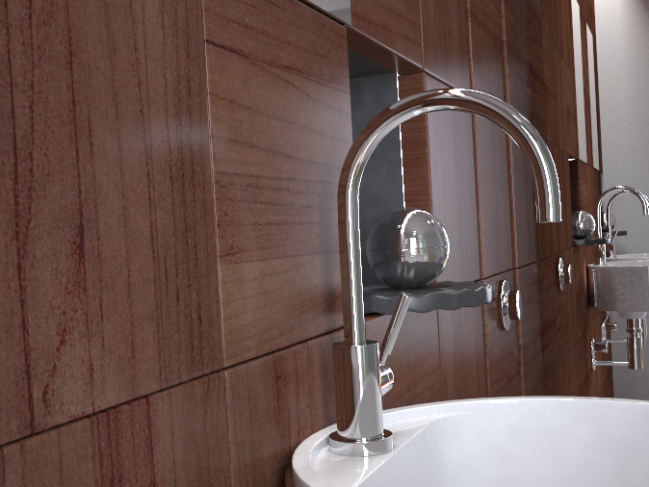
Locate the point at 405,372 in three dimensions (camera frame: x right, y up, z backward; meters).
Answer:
(0.10, -0.16, -1.06)

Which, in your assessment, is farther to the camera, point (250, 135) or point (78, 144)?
point (250, 135)

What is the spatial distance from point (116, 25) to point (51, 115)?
0.30 ft

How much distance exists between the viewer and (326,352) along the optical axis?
82cm

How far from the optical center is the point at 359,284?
75 cm

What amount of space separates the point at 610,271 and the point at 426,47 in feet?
3.30

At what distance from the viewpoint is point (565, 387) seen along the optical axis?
2066 mm

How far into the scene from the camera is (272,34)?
2.45ft

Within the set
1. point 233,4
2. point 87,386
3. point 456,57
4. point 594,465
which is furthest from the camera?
point 456,57

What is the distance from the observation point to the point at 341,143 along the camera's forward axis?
0.89 metres

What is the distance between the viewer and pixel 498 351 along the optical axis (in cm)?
160

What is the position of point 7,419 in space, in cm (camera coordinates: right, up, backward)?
(-16, -9, -42)

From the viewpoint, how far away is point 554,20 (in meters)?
2.05

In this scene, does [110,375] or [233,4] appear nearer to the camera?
[110,375]

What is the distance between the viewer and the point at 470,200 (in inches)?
57.5

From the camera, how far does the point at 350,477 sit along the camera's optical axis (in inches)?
26.5

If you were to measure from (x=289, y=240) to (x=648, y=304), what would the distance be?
4.81ft

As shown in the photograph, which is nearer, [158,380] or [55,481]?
[55,481]

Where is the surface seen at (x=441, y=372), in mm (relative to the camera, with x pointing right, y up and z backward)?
(167, -185, -1226)

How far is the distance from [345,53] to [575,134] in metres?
1.26

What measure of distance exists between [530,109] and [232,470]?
1.62m

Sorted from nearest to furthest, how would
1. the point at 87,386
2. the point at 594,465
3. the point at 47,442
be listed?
1. the point at 47,442
2. the point at 87,386
3. the point at 594,465

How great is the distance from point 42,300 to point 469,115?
114 cm
